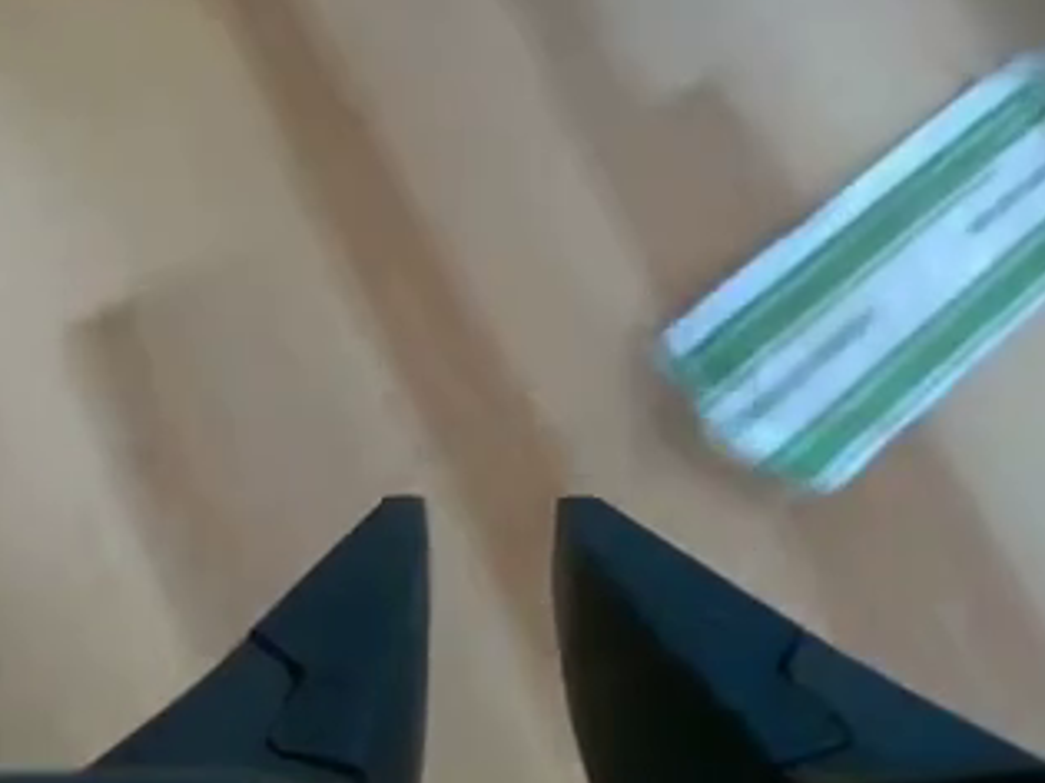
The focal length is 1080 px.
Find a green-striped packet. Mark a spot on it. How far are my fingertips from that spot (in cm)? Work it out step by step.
Where the fingertips would meet: at (504, 534), depth ≈ 10.9 cm
Green-striped packet: at (834, 336), depth ≈ 17.2 cm
Ahead = object depth - fingertip depth = 17.2 - 10.9 = 6.3 cm
Right of the fingertips ≈ 5.9 cm
Down from the fingertips ≈ -2.1 cm
Total distance = √(ahead² + right² + down²) = √(6.3² + 5.9² + (-2.1)²) = 8.9 cm
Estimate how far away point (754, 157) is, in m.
0.177
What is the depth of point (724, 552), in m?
0.166
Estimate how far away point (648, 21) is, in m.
0.179
